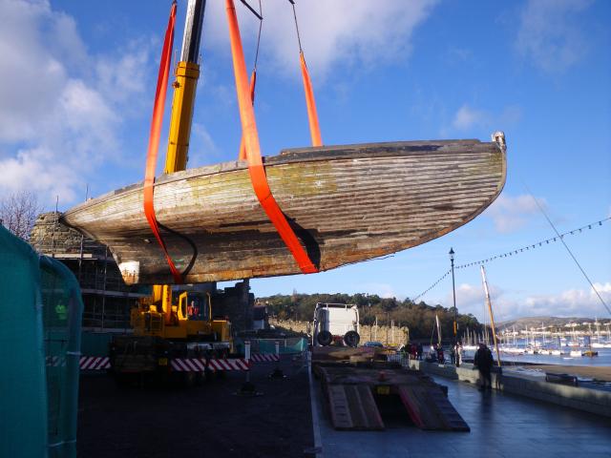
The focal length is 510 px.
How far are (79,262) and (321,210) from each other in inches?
853

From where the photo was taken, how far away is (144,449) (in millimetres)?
6176

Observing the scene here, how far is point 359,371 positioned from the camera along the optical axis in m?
9.46

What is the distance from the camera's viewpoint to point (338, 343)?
18.4 metres

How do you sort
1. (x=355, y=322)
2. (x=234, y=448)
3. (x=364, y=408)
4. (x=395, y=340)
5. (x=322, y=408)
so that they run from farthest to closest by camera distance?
1. (x=395, y=340)
2. (x=355, y=322)
3. (x=322, y=408)
4. (x=364, y=408)
5. (x=234, y=448)

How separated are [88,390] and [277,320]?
57924 millimetres

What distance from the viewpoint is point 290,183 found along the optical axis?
20.8 ft

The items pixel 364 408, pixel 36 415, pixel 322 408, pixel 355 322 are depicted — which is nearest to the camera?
pixel 36 415

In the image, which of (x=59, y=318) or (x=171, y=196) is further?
(x=171, y=196)

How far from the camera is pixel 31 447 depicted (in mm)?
2801

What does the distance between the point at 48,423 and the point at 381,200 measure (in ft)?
14.8

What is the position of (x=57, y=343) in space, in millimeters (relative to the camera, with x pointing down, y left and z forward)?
(727, 1579, 3264)

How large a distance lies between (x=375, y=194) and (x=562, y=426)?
459 centimetres

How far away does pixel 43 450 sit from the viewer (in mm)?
2891

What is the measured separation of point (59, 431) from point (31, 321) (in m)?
0.86

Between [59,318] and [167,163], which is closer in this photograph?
[59,318]

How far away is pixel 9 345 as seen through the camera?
2.66m

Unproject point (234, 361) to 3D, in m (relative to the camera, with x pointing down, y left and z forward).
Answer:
(3.09, 1.66, 11.98)

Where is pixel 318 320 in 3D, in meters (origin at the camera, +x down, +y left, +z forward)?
(3.50, -0.49, 19.66)

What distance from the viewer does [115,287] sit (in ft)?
88.6

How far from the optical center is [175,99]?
10.3m

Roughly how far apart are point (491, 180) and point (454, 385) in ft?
31.3

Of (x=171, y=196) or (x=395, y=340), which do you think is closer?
(x=171, y=196)
